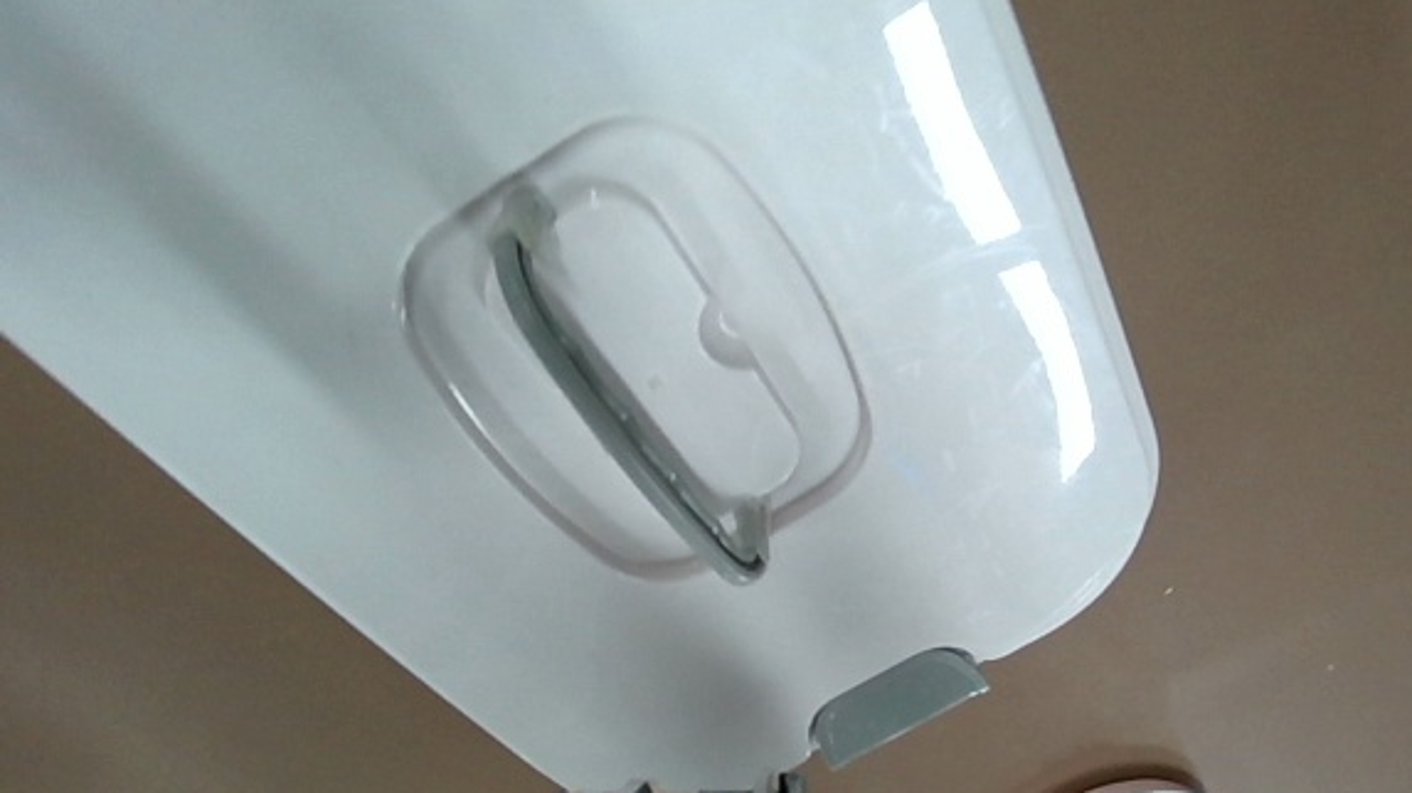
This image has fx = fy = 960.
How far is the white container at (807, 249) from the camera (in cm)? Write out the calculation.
Physical size ≈ 28.1 cm
Opposite edges: (25, 352), (1124, 352)
Size in pixels = 1124 - 25 = 1099 px
Depth = focal length · physical size / size in pixels = 960 · 28.1 / 1099 = 24.5 cm
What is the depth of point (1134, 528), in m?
0.316
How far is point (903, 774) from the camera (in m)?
0.604
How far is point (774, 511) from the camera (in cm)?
28.7
